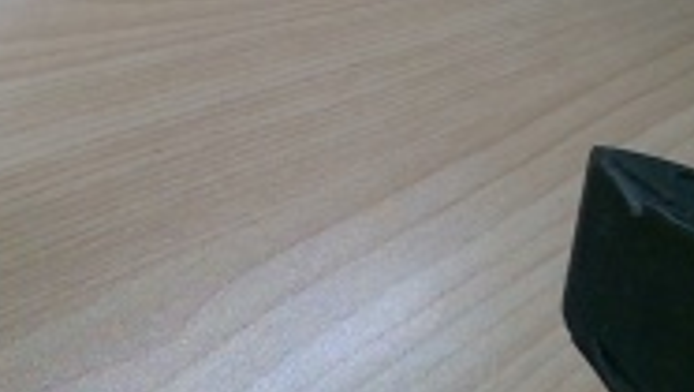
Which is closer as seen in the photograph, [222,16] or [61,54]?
[61,54]

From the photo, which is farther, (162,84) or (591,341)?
(162,84)

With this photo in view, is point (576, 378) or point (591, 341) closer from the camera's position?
point (591, 341)

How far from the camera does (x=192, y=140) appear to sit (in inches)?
8.28

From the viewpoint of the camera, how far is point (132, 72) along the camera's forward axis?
220mm

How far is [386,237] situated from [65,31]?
108 millimetres

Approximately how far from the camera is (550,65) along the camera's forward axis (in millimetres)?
276

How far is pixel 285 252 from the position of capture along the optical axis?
195mm

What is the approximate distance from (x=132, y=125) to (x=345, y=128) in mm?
60

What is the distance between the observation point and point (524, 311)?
0.671ft

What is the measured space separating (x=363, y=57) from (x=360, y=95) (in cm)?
1.8

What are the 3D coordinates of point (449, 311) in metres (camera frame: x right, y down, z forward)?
(0.023, 0.027, 0.198)

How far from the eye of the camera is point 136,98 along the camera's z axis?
214 mm

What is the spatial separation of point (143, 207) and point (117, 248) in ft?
0.04

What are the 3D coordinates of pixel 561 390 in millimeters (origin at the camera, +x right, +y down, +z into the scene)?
(47, 44, 192)

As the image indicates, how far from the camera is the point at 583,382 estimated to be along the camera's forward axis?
0.20m

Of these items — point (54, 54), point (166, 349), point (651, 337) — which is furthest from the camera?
point (54, 54)

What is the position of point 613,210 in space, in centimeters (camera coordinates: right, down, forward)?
(3.0, 0.2, 9.8)

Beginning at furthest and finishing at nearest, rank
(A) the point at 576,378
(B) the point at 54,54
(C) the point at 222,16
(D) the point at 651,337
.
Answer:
(C) the point at 222,16
(B) the point at 54,54
(A) the point at 576,378
(D) the point at 651,337

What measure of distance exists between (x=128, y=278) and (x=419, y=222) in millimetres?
77

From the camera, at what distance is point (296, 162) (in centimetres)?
21.6

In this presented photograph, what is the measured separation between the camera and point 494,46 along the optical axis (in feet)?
0.90

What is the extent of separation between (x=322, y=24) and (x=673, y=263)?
18.4 centimetres
